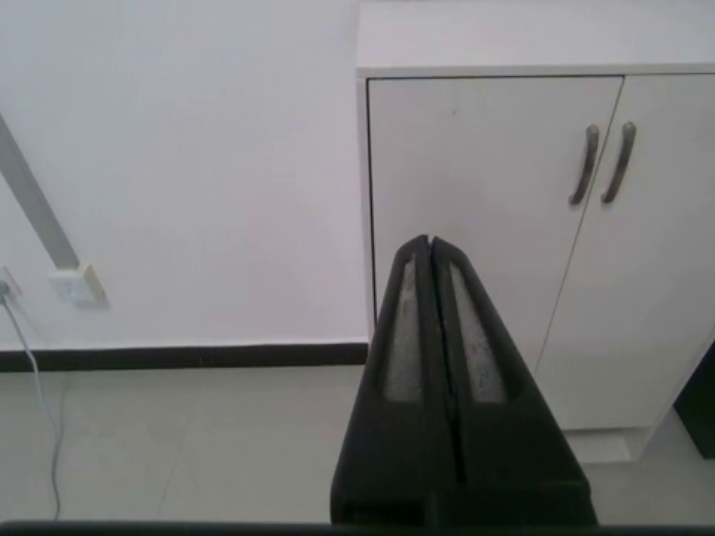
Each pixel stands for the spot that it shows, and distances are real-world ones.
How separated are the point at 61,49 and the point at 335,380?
720 millimetres

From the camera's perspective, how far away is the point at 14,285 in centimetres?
93.6

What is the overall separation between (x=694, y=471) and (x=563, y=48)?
841 millimetres

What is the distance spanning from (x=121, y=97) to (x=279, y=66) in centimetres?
22.9

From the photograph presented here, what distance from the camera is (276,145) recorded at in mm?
745

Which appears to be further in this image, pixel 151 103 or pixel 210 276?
pixel 210 276

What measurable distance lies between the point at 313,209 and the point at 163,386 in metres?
0.528

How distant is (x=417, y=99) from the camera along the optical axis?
1.388 ft

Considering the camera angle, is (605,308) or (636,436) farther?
(636,436)

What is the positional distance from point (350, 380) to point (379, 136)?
677mm

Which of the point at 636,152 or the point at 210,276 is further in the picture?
the point at 210,276

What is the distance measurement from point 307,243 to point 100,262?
0.373m

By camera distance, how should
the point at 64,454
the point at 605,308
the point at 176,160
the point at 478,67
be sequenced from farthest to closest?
the point at 64,454
the point at 176,160
the point at 605,308
the point at 478,67

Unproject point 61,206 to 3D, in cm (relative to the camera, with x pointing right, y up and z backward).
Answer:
(-47.8, 10.0, -82.2)

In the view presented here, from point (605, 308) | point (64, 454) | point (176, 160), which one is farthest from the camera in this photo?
point (64, 454)

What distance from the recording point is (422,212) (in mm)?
499

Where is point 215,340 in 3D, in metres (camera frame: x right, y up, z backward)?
(-0.292, -0.150, -1.027)

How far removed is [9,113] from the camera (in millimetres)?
726

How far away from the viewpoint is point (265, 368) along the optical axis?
41.43 inches

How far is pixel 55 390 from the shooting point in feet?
3.436

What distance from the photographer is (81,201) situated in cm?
81.5

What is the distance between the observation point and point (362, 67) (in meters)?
0.403

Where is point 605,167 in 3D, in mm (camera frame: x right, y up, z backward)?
(248, 101, -472)
